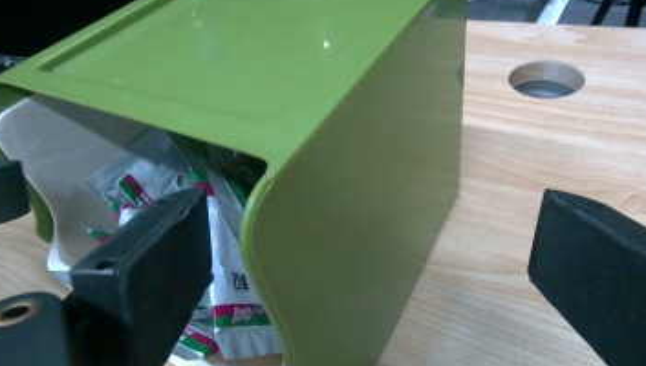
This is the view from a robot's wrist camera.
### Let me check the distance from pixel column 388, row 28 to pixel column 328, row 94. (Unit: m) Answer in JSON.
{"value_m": 0.035}

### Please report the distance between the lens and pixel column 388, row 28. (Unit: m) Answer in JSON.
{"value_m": 0.116}

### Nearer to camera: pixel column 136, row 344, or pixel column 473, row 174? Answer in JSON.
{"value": "pixel column 136, row 344"}

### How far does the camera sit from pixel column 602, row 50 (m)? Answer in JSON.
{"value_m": 0.300}

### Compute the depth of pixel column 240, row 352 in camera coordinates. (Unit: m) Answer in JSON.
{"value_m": 0.138}

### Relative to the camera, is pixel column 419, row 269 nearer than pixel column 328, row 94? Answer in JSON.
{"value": false}

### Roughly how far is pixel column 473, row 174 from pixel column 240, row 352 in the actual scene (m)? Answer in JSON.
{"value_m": 0.168}

